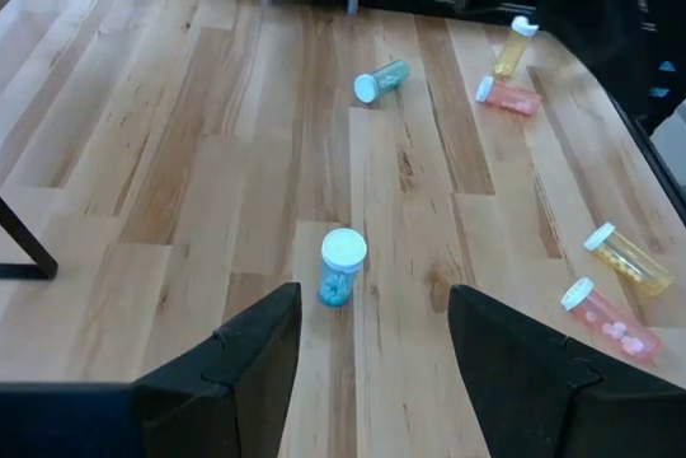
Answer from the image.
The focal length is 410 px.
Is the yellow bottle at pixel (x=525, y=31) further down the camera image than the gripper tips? No.
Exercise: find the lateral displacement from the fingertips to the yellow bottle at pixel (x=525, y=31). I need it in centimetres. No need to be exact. Around 18 centimetres to the right.
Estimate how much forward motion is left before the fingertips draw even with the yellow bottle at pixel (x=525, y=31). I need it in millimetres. That'd be 377 millimetres.
